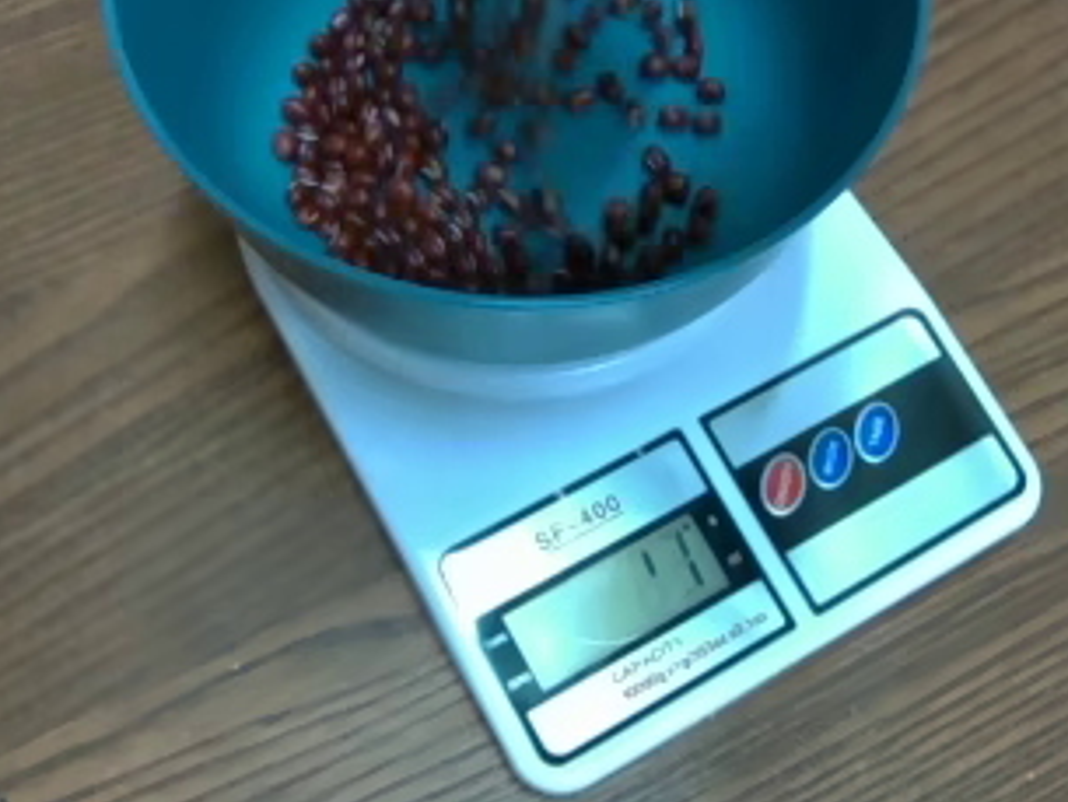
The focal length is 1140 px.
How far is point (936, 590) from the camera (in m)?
0.29
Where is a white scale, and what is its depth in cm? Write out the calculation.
Location: (667, 506)
Opposite edges: (390, 533), (895, 252)
Size in pixels = √((895 − 390)² + (533 − 252)²) = 578 px
Actual size ≈ 15.0 cm
Distance from the camera = focal length × actual size / size in pixels = 1140 × 15.0 / 578 = 29.6 cm
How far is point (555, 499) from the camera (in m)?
0.27
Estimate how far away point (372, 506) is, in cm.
27.3
